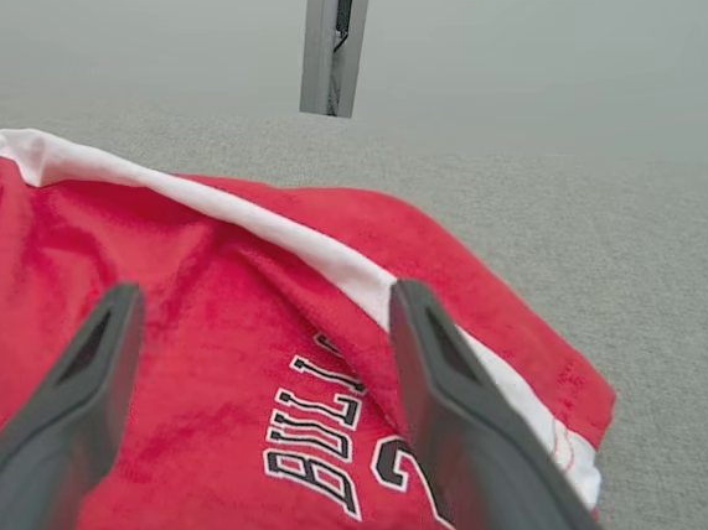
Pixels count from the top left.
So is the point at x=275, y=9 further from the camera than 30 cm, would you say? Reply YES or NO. YES
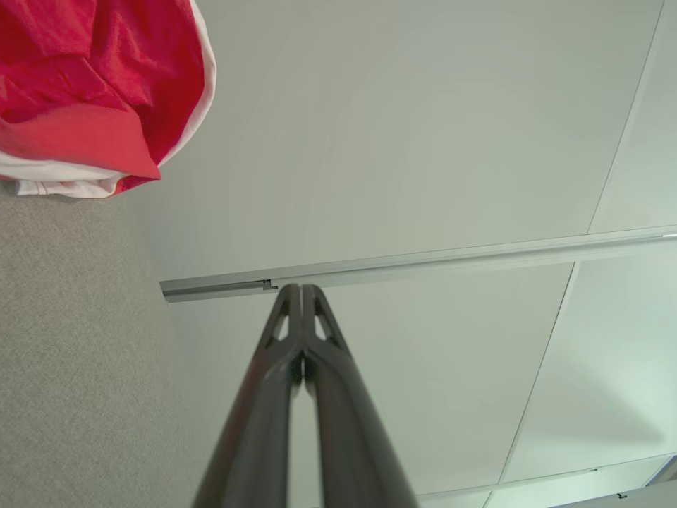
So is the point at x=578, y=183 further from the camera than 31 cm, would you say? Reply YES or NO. YES
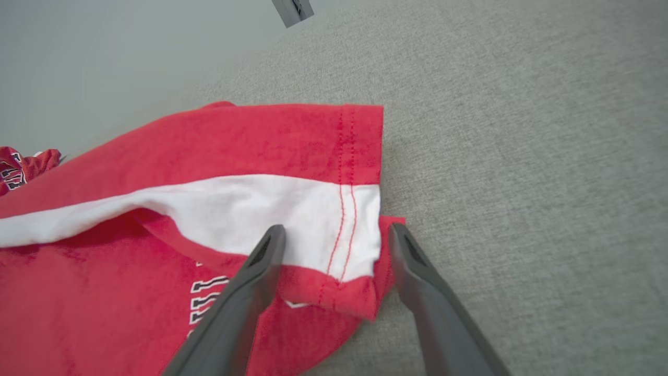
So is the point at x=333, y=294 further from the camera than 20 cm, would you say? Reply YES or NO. NO
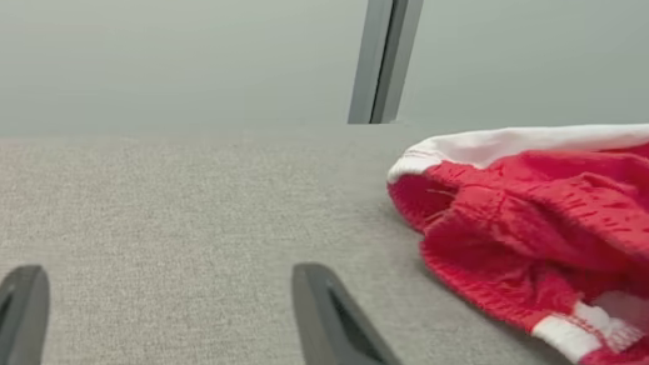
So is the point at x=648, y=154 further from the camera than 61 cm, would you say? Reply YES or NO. NO
